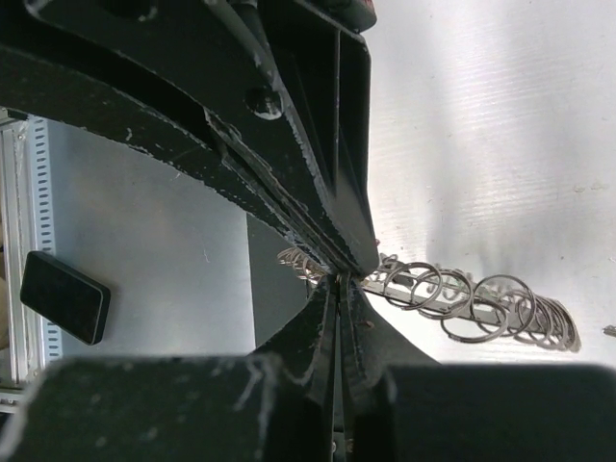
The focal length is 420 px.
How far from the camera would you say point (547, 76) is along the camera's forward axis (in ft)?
1.046

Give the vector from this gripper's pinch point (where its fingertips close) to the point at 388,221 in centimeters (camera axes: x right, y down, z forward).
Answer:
(6.4, -2.8, 23.3)

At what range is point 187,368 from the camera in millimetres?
34

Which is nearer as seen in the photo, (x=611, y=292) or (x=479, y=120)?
(x=611, y=292)

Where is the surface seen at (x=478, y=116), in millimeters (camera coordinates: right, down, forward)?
(146, -98, 344)

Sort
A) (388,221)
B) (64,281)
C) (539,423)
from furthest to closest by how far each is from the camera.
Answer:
(64,281) > (388,221) > (539,423)

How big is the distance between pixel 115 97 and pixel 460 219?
315mm

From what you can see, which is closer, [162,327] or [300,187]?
[300,187]

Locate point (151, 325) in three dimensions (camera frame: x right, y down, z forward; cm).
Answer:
(-19.2, 11.7, 52.8)

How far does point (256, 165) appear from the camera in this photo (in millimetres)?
115

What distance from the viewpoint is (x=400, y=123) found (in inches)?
14.80

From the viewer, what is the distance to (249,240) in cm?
45.5

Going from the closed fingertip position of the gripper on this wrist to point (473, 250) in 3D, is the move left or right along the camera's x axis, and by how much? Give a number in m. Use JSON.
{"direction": "right", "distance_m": 0.131}

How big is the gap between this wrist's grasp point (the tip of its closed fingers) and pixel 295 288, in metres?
0.290

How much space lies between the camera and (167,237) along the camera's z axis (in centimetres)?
50.9

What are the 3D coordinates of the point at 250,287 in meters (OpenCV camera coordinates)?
(-0.061, 0.061, 0.457)

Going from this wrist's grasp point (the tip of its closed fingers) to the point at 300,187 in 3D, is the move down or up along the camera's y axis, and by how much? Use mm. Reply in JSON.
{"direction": "up", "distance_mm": 31}

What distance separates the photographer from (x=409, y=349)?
82 mm

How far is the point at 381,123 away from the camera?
0.384m

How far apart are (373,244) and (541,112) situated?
0.842 feet

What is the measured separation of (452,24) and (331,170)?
1.001 feet

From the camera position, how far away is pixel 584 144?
0.307 meters

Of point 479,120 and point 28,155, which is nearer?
point 479,120

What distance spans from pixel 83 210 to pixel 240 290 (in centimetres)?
26.9

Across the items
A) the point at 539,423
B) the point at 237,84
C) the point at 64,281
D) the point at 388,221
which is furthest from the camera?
the point at 64,281

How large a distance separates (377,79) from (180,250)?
0.963 feet

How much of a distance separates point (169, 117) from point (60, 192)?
0.591 metres
